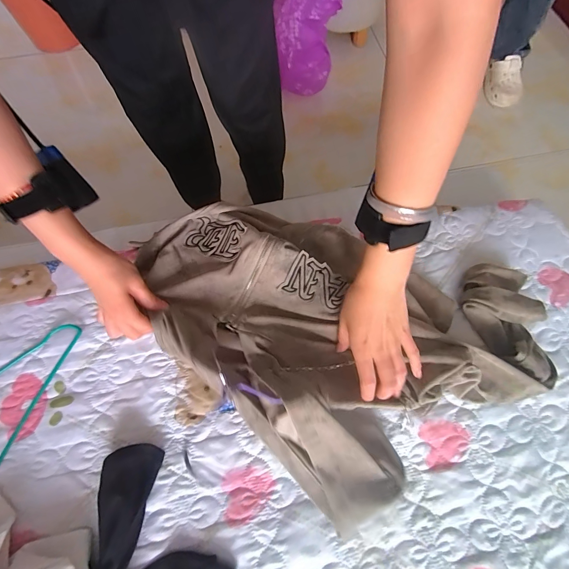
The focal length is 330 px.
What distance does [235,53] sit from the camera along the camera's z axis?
17.92 inches

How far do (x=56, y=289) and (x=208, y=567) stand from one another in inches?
15.57

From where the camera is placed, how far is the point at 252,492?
399 mm

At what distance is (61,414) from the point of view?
0.402m

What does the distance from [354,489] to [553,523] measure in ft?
0.812

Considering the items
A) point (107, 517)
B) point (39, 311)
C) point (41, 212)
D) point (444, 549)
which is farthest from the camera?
point (39, 311)

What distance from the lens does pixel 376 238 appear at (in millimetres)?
307

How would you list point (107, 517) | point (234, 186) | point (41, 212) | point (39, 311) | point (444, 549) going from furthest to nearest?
point (234, 186)
point (39, 311)
point (444, 549)
point (107, 517)
point (41, 212)

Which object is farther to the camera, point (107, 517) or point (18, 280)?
point (18, 280)

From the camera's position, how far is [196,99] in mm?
629

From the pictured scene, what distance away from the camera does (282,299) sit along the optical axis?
43.2cm

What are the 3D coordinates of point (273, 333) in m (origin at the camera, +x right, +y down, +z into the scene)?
(-0.015, 0.060, 0.418)

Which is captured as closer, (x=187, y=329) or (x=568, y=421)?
(x=187, y=329)

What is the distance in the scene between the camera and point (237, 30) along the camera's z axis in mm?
431

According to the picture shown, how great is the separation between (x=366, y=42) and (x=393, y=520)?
145.2 cm

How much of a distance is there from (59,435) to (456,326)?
0.534 metres

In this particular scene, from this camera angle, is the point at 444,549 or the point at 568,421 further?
the point at 568,421

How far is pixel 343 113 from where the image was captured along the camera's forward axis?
1151mm

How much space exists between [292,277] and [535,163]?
1198mm

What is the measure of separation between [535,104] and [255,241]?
144.6cm

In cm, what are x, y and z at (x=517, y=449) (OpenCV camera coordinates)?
(28.4, 20.0, 43.0)

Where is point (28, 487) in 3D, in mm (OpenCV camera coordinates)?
(-297, 232, 381)

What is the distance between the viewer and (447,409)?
1.439 ft
